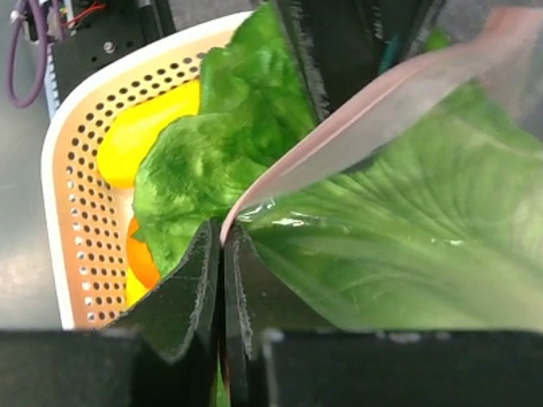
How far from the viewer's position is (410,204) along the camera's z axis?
0.17m

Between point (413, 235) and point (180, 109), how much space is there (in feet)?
0.89

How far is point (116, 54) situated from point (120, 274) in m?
0.21

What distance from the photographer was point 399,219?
173 millimetres

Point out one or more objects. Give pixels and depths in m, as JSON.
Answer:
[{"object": "zipper", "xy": [382, 108], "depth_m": 0.157}]

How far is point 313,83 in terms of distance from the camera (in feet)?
0.50

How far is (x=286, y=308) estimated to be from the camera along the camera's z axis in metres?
0.09

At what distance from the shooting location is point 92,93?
1.302 ft

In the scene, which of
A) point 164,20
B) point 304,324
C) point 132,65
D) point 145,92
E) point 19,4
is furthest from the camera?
point 19,4

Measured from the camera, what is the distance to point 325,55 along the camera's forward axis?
0.497 ft

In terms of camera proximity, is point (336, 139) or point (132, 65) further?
point (132, 65)

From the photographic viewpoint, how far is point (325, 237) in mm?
167

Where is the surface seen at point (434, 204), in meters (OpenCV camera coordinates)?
(0.053, 0.000, 0.177)

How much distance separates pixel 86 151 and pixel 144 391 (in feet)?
1.37

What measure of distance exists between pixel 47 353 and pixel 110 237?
41.9 centimetres

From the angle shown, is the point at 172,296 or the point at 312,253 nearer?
the point at 172,296

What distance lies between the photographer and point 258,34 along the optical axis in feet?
0.55

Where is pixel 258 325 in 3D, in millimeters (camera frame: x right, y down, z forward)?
(-2, 18, 81)
